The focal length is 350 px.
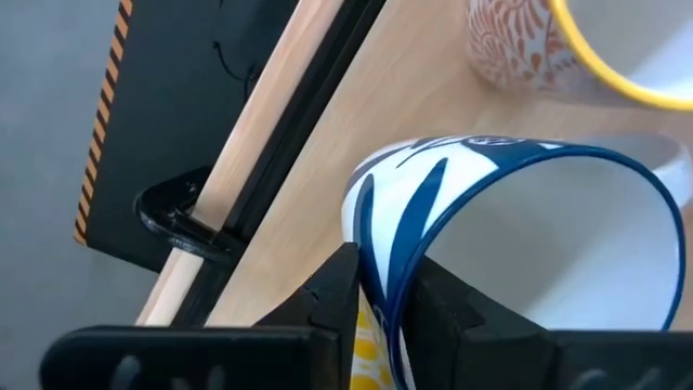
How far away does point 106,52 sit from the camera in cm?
102.0

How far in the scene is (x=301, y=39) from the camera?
0.204 metres

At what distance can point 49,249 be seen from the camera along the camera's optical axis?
1187mm

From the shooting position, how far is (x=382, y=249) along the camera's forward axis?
92 mm

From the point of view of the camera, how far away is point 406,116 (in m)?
0.180

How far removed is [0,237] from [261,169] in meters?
1.507

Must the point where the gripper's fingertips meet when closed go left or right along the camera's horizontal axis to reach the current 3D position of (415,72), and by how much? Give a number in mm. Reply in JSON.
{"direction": "right", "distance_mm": 23}

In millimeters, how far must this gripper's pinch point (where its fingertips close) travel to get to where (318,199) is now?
89

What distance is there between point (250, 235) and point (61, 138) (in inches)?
48.49

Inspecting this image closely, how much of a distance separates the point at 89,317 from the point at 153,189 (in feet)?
4.534

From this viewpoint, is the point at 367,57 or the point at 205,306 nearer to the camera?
the point at 367,57

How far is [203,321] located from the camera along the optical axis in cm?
22.9

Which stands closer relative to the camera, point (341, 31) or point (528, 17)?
point (528, 17)

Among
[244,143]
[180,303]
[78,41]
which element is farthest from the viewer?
[78,41]

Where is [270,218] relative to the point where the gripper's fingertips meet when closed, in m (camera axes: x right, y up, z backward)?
(-0.054, 0.008, -0.086)

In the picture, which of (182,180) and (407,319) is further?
(182,180)

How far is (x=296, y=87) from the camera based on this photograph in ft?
0.674

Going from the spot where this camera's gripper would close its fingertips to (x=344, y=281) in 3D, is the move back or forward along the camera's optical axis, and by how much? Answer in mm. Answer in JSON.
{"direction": "back", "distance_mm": 33}

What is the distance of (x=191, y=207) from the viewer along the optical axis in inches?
9.32

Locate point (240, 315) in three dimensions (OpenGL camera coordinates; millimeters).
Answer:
(-66, -72, -212)

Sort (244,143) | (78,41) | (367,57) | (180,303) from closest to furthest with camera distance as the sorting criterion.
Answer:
(367,57), (244,143), (180,303), (78,41)

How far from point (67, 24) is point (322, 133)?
1244 millimetres

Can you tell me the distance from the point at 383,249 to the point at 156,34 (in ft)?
3.552

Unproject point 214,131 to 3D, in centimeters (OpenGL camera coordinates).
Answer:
(-37.7, 18.6, -98.3)

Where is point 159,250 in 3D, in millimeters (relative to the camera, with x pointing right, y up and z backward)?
(-602, -169, -1109)

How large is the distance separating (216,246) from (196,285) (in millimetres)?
39

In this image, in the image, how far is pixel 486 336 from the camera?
0.055 m
